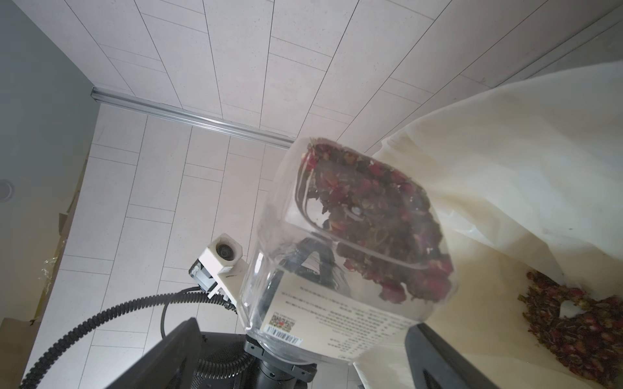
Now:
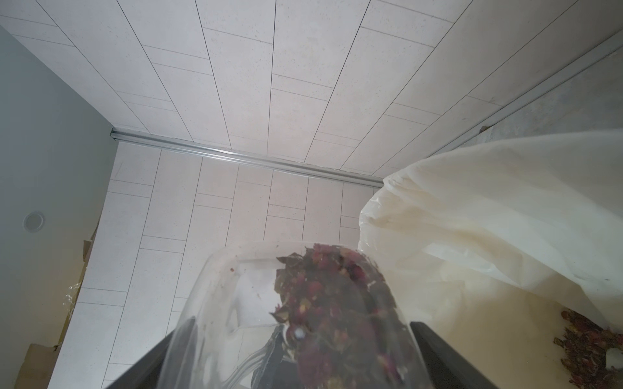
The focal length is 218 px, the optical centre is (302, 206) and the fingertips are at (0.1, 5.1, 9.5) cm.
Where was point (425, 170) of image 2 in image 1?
[423, 126]
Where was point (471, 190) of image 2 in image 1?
[464, 145]
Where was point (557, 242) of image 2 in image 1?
[533, 198]
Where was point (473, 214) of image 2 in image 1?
[463, 173]
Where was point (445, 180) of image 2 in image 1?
[441, 135]
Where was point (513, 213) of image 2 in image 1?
[498, 169]
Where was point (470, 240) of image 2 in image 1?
[456, 204]
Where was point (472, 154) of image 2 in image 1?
[469, 103]
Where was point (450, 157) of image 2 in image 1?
[448, 109]
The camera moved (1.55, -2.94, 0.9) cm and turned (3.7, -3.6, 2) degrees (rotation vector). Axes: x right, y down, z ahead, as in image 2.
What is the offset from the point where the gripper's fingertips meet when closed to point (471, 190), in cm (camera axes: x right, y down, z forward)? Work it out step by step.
Match in image 1: (464, 145)
Lens distortion: small, but non-square pixels can throw off triangulation
Depth ≈ 16.7 cm
Right of the camera = (x - centre x) * depth / focal length = (471 - 302) * 16.7 / 218 = 12.9 cm
Down from the camera = (y - centre y) * depth / focal length = (190 - 206) * 16.7 / 218 = -1.2 cm
Offset = (right, down, depth) - fingertips = (12.9, -1.2, 16.7) - (0.1, 5.1, 9.5) = (12.8, -6.3, 7.2) cm
Between the fingers? no
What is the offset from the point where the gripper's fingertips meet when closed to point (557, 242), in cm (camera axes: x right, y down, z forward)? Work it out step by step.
Match in image 1: (533, 198)
Lens distortion: small
With the camera's turn undone = (533, 198) rotated by (-3.7, 3.6, -2) degrees = (564, 203)
Shift in y = 203 - 242 = -39 px
Pixels from centre = 203 - 206 = -3 px
Depth = (focal length * move down - pixels from centre * move ahead) / shift = (218 * (-2.94) - (-3) * 0.9) / (-39) = (-640.92 - (-2.7)) / (-39) = -638.22 / (-39) = 16.4 cm
Right of the camera ≈ 19.3 cm
Down from the camera ≈ 2.5 cm
Offset = (right, down, depth) - fingertips = (19.3, 2.5, 16.4) - (0.1, 5.1, 9.5) = (19.2, -2.6, 6.9) cm
Between the fingers? no
